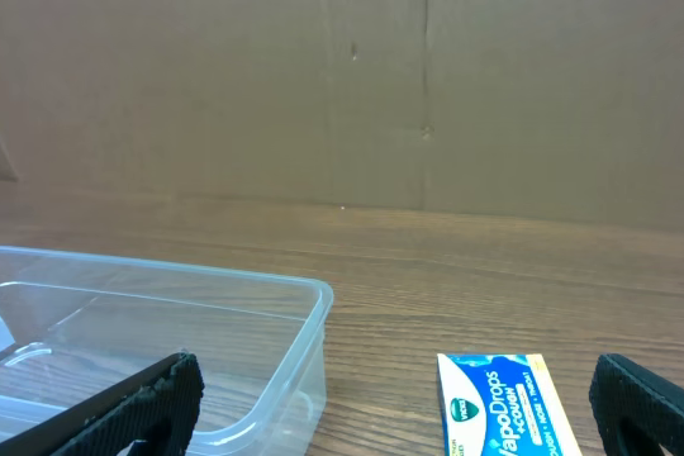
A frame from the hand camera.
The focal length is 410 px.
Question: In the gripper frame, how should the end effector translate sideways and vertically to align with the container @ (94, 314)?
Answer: left: 26.2 centimetres and down: 14.9 centimetres

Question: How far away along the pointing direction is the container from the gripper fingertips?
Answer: 22.0 centimetres

